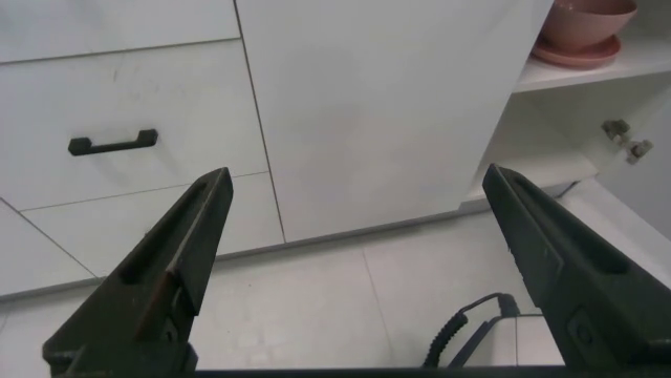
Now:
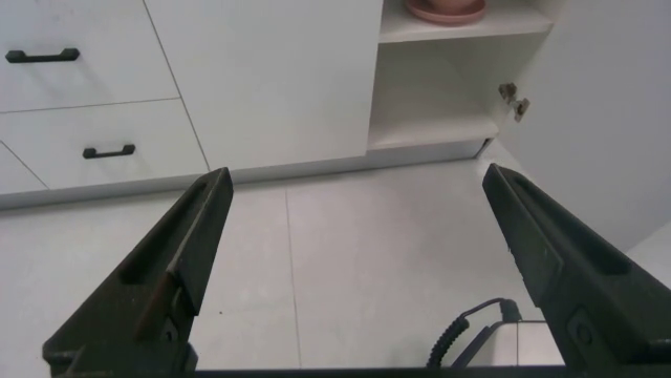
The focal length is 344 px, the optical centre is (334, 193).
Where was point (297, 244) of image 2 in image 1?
[391, 319]
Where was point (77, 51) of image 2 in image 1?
[155, 133]
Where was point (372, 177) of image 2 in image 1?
[456, 228]
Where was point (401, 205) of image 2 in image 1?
[495, 261]
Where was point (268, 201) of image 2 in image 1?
[346, 265]
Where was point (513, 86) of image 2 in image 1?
[623, 124]
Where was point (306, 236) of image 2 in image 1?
[400, 309]
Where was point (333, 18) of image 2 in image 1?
[474, 75]
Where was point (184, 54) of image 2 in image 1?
[287, 126]
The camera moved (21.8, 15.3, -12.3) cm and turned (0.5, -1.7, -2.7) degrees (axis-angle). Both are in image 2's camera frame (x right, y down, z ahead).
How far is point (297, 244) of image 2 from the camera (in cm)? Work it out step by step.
Same point in image 1: (391, 319)
Lens distortion: small
With the camera's turn undone = (391, 319) rotated by (-0.5, 1.7, 2.7) degrees = (396, 326)
Disparity in x = 396 − 297 = 99 px
Pixels from centre = 396 − 334 = 62 px
Depth = (focal length × move right − pixels from centre × move ahead) ÷ disparity = (344 × 21.8 − 62 × (-12.3)) ÷ 99 = (7499.2 − (-762.6)) ÷ 99 = 8261.8 ÷ 99 = 83.5 cm
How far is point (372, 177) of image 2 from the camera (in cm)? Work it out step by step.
Same point in image 1: (456, 228)
Lens distortion: small
With the camera's turn undone = (456, 228) rotated by (-0.5, 1.7, 2.7) degrees = (466, 237)
Disparity in x = 466 − 372 = 94 px
Pixels from centre = 466 − 334 = 132 px
Depth = (focal length × move right − pixels from centre × move ahead) ÷ disparity = (344 × 21.8 − 132 × (-12.3)) ÷ 94 = (7499.2 − (-1623.6)) ÷ 94 = 9122.8 ÷ 94 = 97.1 cm
